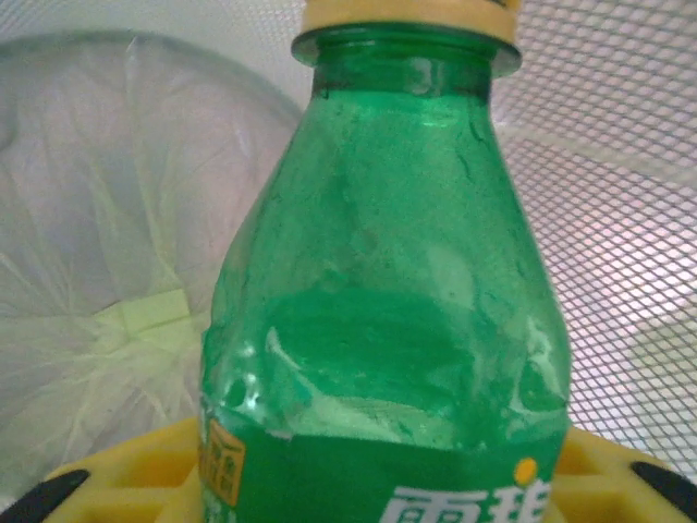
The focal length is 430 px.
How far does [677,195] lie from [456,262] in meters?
0.284

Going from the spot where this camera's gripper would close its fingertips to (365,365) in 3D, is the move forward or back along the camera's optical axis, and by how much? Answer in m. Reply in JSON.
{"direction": "back", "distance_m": 0.037}

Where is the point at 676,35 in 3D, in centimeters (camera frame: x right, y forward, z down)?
(15.1, 19.6, -10.4)

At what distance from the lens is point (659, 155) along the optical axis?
0.822 ft

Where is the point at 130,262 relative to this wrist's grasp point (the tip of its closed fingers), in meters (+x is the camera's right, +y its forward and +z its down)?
(-0.105, 0.109, -0.034)

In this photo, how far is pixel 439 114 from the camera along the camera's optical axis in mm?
69

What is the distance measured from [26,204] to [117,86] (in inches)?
2.45

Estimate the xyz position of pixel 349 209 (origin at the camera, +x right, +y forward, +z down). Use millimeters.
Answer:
(0, 64, -8)

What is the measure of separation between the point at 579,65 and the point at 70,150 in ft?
0.855

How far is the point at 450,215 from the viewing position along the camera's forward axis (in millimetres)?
64

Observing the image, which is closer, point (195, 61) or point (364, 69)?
point (364, 69)

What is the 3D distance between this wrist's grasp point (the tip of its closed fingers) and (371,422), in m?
0.043

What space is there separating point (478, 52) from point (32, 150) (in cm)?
18.3

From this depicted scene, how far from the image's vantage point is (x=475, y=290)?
0.060 meters

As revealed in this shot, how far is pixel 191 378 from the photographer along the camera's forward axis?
225 mm

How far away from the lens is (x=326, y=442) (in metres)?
0.052

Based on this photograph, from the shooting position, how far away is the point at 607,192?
0.299m

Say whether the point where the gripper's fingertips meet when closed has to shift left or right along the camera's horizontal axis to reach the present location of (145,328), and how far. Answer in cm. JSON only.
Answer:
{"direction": "left", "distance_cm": 10.2}

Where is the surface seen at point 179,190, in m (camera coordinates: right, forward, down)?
(-0.082, 0.206, -0.034)

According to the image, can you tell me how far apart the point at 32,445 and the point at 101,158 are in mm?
135

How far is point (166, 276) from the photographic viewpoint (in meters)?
0.211

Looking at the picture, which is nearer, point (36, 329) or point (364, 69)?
point (364, 69)

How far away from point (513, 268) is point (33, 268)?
0.660ft

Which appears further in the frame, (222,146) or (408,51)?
(222,146)

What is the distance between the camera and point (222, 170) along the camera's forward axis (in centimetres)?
21.3
